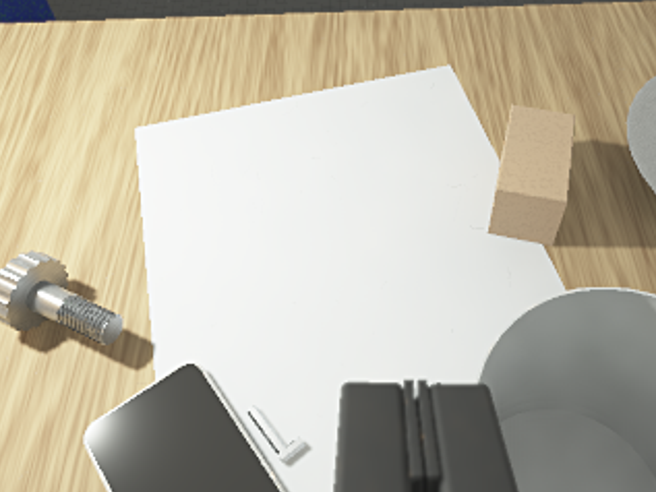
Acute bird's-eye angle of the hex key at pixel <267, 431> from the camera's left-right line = 52 degrees
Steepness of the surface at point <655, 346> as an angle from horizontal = 89 degrees
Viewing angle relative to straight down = 33 degrees
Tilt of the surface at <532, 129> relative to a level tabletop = 0 degrees
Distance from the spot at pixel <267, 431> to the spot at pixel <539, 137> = 256 mm
